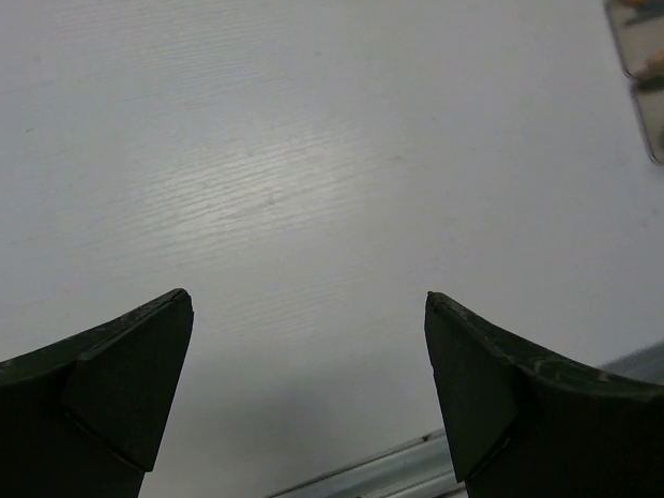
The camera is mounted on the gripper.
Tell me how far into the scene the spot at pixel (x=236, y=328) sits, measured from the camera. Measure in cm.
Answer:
29.9
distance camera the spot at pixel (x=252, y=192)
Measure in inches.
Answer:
12.1
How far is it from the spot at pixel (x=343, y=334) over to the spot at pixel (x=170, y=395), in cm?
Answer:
19.3
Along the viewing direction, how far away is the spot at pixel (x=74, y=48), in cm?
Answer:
29.4
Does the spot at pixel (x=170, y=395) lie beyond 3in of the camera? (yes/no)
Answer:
yes
